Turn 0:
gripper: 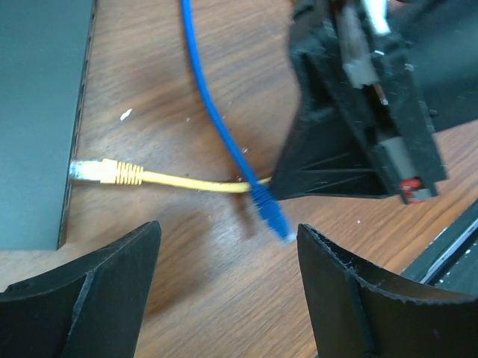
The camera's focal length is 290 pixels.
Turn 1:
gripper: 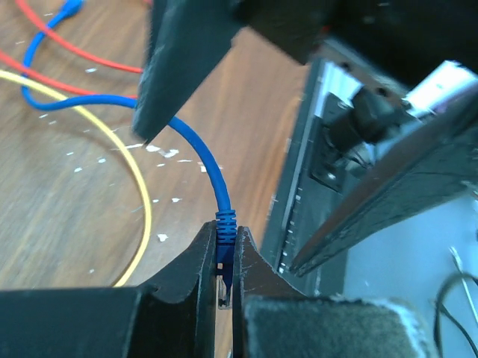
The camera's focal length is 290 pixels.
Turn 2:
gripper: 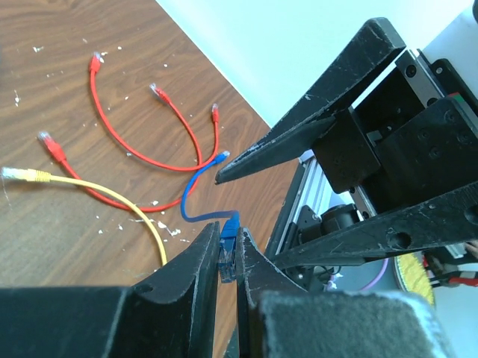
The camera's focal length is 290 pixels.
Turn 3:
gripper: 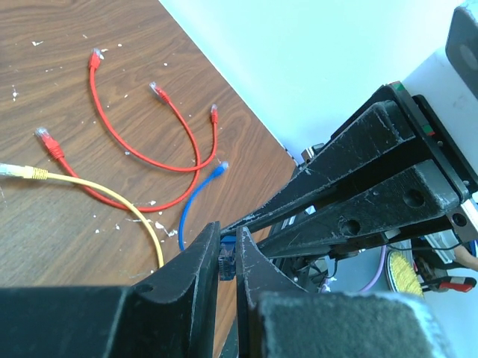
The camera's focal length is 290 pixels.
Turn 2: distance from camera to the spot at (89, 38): 483 mm
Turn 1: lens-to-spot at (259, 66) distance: 501 mm
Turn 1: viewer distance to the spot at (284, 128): 483 mm
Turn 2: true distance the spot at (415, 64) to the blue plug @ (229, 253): 129 mm
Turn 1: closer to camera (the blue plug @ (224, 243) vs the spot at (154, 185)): the blue plug @ (224, 243)
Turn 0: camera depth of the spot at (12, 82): 140 mm
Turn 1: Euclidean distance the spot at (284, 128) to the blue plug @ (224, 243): 383 mm
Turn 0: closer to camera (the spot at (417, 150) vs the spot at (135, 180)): the spot at (417, 150)
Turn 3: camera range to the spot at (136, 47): 540 mm
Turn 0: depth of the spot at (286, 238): 192 mm
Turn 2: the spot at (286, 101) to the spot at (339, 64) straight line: 624 mm
